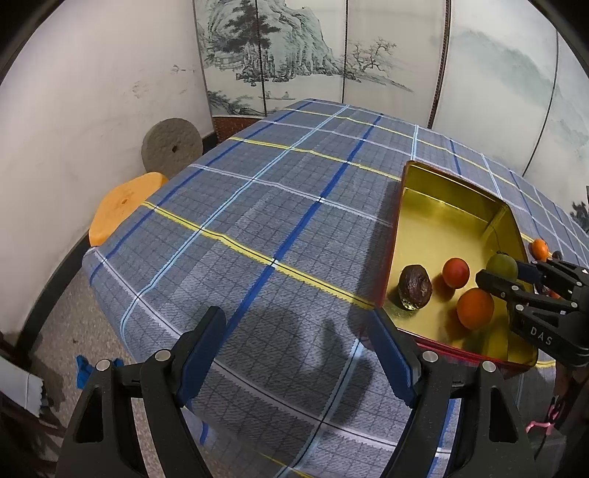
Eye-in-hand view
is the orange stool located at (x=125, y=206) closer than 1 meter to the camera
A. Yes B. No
A
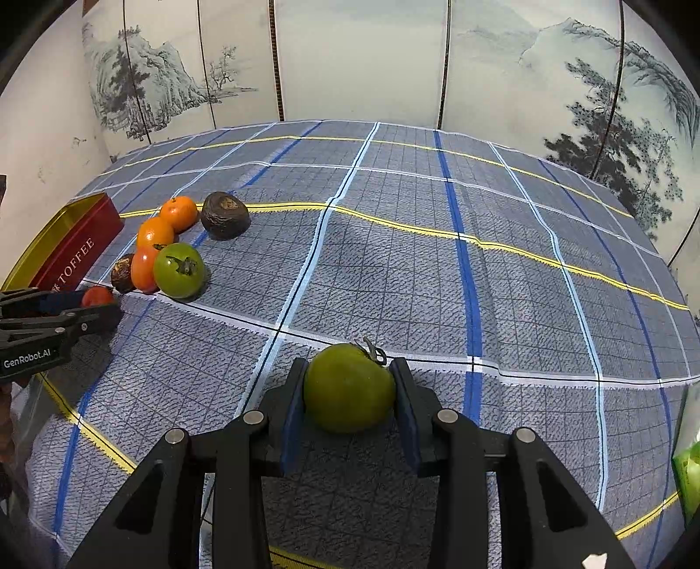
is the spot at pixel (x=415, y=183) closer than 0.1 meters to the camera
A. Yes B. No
B
